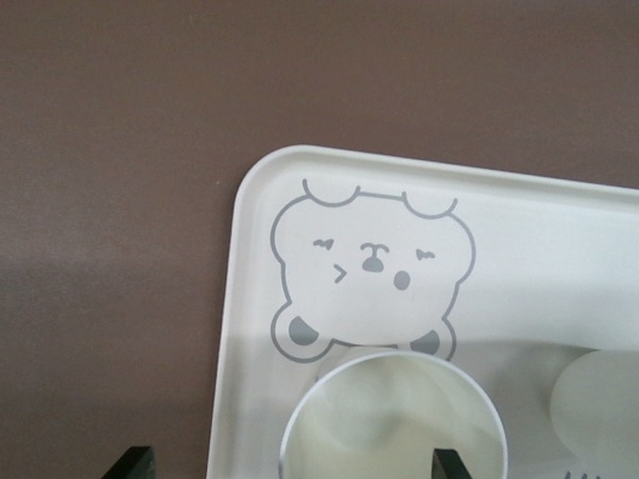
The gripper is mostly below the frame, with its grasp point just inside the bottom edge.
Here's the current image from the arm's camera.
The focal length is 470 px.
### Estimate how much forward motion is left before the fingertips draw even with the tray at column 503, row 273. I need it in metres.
0.083 metres

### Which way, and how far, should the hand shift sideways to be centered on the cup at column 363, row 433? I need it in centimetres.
right 3.0 centimetres

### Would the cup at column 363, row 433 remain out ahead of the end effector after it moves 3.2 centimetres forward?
yep

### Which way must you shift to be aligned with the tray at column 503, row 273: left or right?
right

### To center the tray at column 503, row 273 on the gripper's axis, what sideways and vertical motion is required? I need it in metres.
right 0.103 metres and up 0.067 metres

